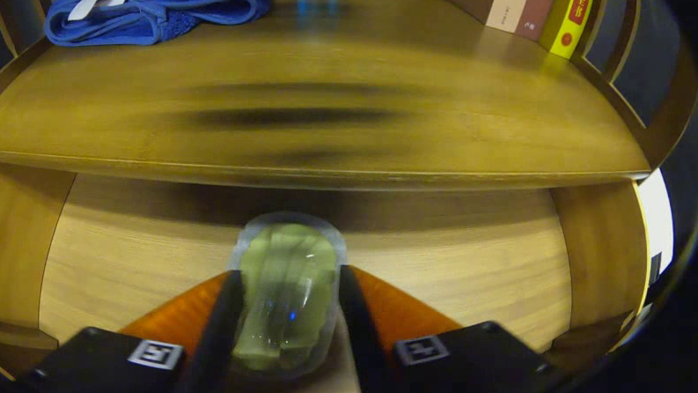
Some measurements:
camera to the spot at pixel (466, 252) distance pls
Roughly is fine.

22 centimetres

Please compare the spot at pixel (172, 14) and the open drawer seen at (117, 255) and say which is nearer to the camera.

the spot at pixel (172, 14)

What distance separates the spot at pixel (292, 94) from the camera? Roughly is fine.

12 centimetres

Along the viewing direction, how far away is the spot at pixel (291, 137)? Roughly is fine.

11 centimetres

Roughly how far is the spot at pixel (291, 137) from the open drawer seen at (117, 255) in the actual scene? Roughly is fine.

19 centimetres

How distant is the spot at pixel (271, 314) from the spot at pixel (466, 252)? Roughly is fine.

16 centimetres

